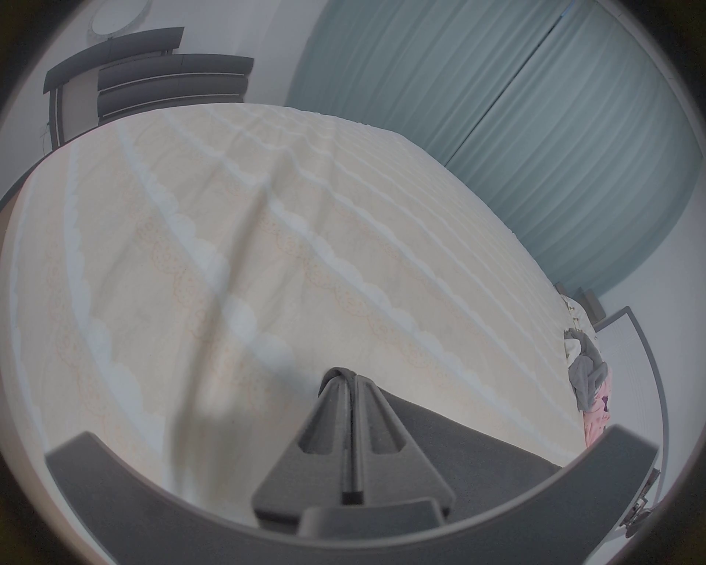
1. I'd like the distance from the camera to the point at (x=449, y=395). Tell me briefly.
The range from the camera to the point at (x=449, y=395) is 121 mm.
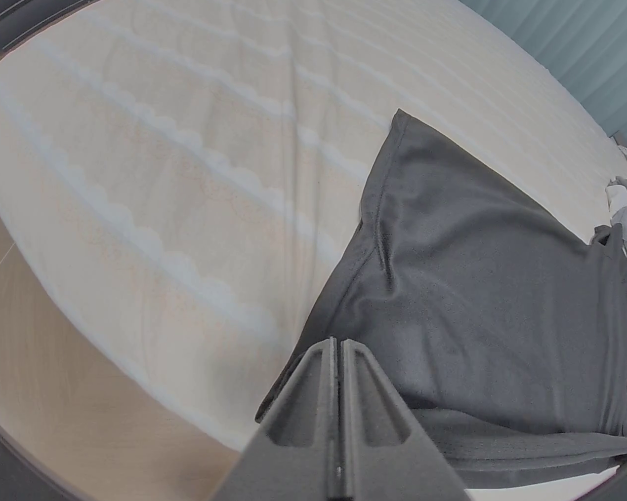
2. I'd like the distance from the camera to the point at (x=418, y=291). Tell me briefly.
The range from the camera to the point at (x=418, y=291) is 180 mm.
